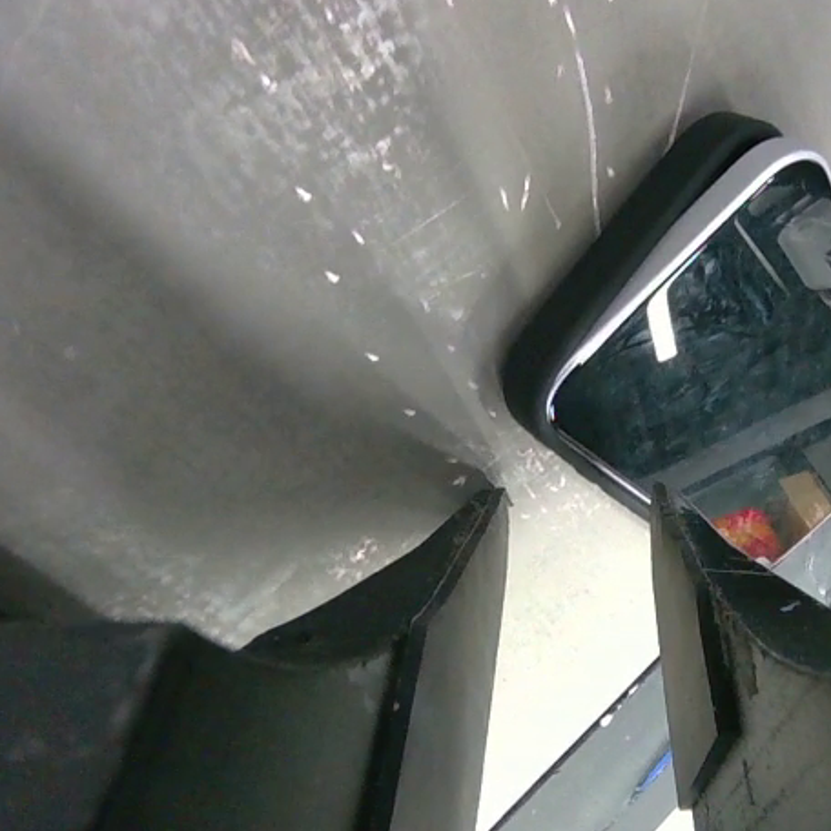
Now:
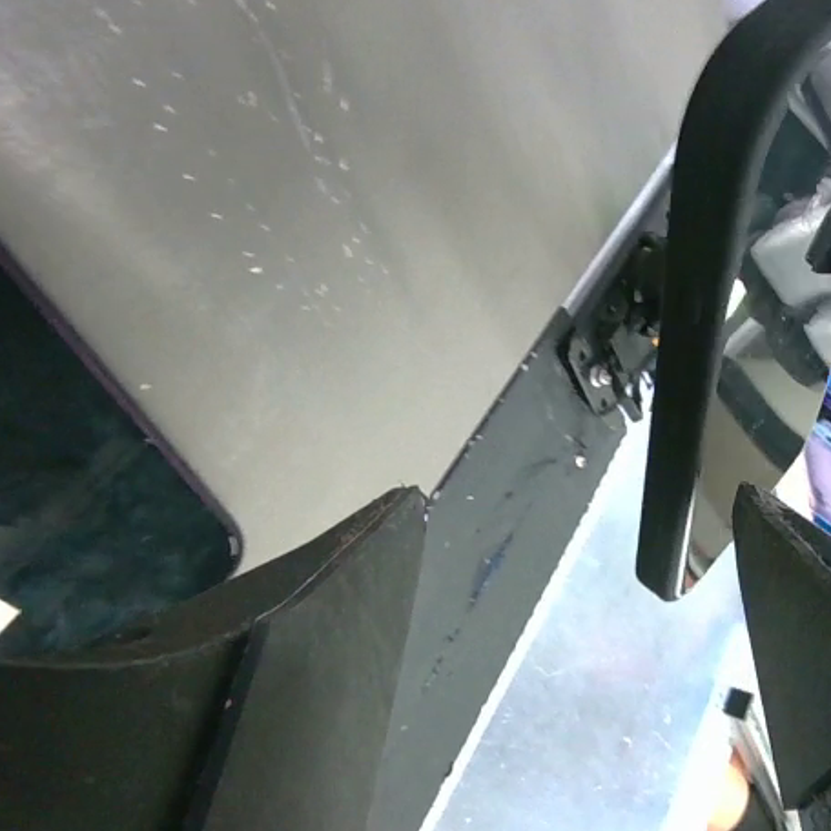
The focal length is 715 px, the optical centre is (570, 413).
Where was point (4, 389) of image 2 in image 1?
out of view
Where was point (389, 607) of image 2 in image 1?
on the gripper
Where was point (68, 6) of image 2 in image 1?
[160, 41]
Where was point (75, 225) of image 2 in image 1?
[136, 485]
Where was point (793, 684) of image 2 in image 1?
on the gripper
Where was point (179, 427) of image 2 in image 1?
hidden
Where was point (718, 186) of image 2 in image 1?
moved
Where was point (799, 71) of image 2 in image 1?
moved
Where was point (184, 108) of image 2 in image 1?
[388, 230]
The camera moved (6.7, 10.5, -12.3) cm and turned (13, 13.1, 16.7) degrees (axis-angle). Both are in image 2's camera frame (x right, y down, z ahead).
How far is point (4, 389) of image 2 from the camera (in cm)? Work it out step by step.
Same point in image 1: out of view, so can't triangulate
Estimated depth ≈ 18.1 cm
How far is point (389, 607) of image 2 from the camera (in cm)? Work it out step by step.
Same point in image 1: it moves with the camera, so can't triangulate
Estimated depth ≈ 12.4 cm
